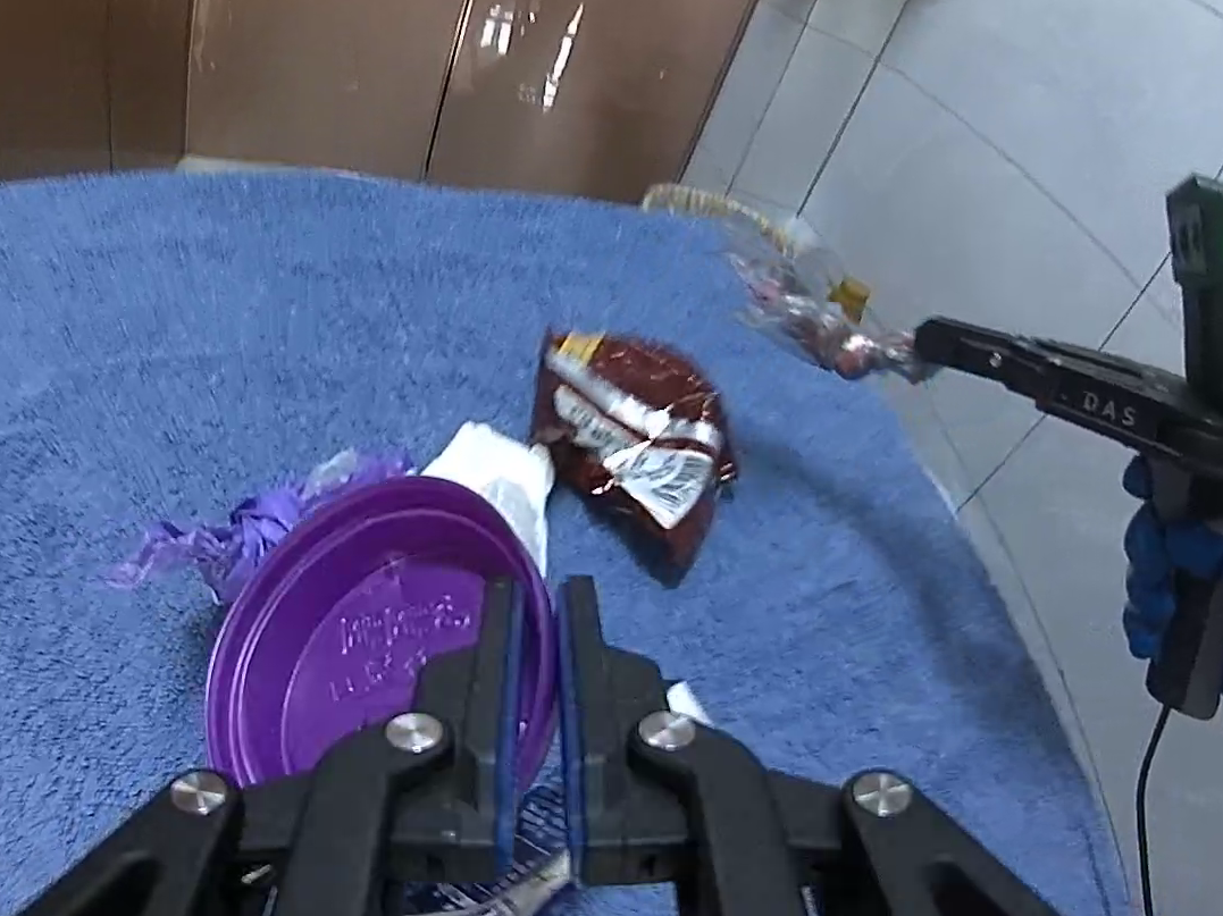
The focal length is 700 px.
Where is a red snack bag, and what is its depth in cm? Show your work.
Position in the image: (629, 419)
Edges: (540, 354), (716, 492)
Apparent size = √((716 - 540)² + (492 - 354)²) = 224 px
Actual size ≈ 9.5 cm
Depth = focal length · actual size / apparent size = 700 · 9.5 / 224 = 29.7 cm
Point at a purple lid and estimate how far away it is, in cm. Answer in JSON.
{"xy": [370, 588], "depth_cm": 15.6}
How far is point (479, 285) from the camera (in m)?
0.366
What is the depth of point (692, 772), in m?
0.071
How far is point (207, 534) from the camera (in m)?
0.184
